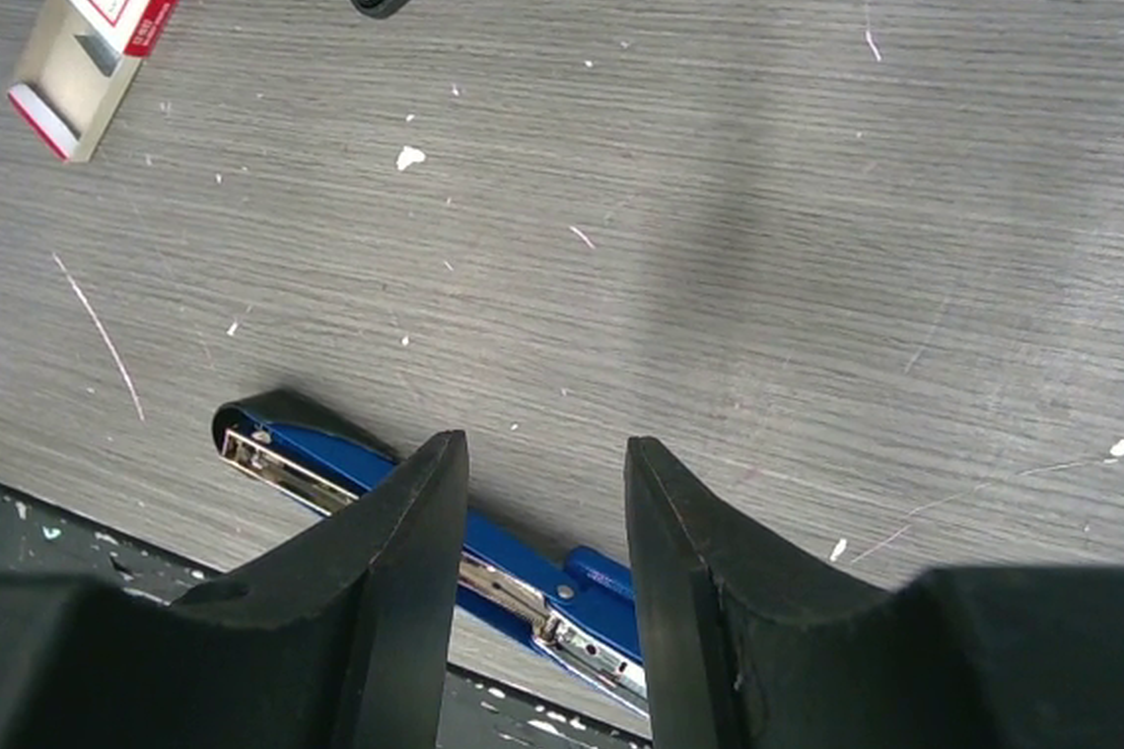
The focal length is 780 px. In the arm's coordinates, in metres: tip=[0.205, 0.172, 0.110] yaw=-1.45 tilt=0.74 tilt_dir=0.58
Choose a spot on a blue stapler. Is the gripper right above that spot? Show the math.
Blue stapler: pixel (572, 612)
Where the gripper would land: (670, 349)
Error right in the picture ≈ -0.023 m
Error up in the picture ≈ -0.082 m
Picture right, in the arm's axes = (cos(yaw), sin(yaw)) = (cos(-1.45), sin(-1.45)) = (0.121, -0.993)
Picture up, in the arm's axes = (-sin(yaw), cos(yaw)) = (0.993, 0.121)
Move = error right · picture right + error up · picture up = -0.023 · (0.121, -0.993) + (-0.082) · (0.993, 0.121) = (-0.084, 0.013) m
Target = tip + move = (0.205, 0.172) + (-0.084, 0.013) = (0.121, 0.185) m
Length of the move = √((-0.084)² + 0.013²) = 0.085 m
Lined up (within 0.02 m)? 0.085 ≥ 0.02, so no
